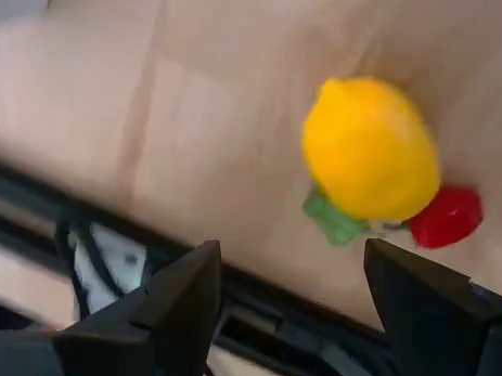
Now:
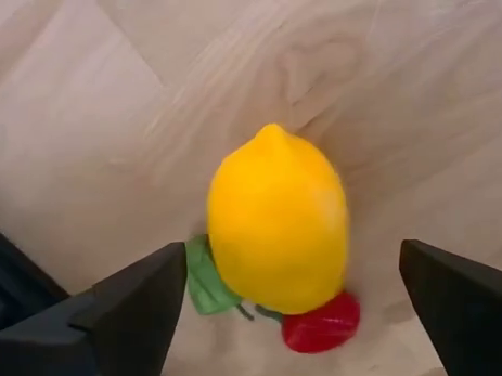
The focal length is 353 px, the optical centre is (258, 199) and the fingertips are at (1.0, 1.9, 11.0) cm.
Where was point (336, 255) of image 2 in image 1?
[421, 155]
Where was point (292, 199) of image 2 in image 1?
[362, 127]
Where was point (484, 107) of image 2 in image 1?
out of view
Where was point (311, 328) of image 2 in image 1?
[436, 225]
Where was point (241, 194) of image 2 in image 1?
[327, 144]
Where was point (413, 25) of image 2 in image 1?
out of view
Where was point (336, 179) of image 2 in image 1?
[398, 96]
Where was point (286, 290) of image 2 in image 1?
[392, 198]
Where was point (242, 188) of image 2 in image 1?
[326, 138]
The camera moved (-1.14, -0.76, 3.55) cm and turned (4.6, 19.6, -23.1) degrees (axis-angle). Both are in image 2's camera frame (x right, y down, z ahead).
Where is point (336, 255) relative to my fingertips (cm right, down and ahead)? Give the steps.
In image 1: (421, 155)
Lens distortion: small
Corrected for the turn = (421, 155) rotated by (-4.6, -19.6, 23.1) degrees = (291, 224)
Shift in x = 291 − 336 = -45 px
Pixels from centre = 291 − 258 = 33 px
Depth = (focal length × move right − pixels from centre × move ahead) / shift = (353 × (-1.14) − 33 × 3.55) / (-45) = (-402.42 − 117.15) / (-45) = -519.57 / (-45) = 11.5 cm
Right of the camera = (x − centre x) × depth / focal length = (336 − 258) × 11.5 / 353 = 2.5 cm
Down from the camera = (y − centre y) × depth / focal length = (255 − 199) × 11.5 / 353 = 1.8 cm
Offset = (right, down, depth) − fingertips = (2.5, 1.8, 11.5) − (1.0, 1.9, 11.0) = (1.5, -0.1, 0.5) cm
Between the fingers? maybe
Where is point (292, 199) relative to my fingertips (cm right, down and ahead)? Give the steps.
In image 1: (362, 127)
Lens distortion: small
Corrected for the turn = (362, 127) rotated by (-4.6, -19.6, 23.1) degrees = (254, 179)
Shift in x = 254 − 292 = -38 px
Pixels from centre = 254 − 258 = -4 px
Depth = (focal length × move right − pixels from centre × move ahead) / shift = (353 × (-1.14) − (-4) × 3.55) / (-38) = (-402.42 − (-14.2)) / (-38) = -388.22 / (-38) = 10.2 cm
Right of the camera = (x − centre x) × depth / focal length = (292 − 258) × 10.2 / 353 = 1.0 cm
Down from the camera = (y − centre y) × depth / focal length = (199 − 199) × 10.2 / 353 = 0.0 cm
Offset = (right, down, depth) − fingertips = (1.0, 0.0, 10.2) − (1.0, 1.9, 11.0) = (0.0, -1.9, -0.8) cm
Between the fingers? no
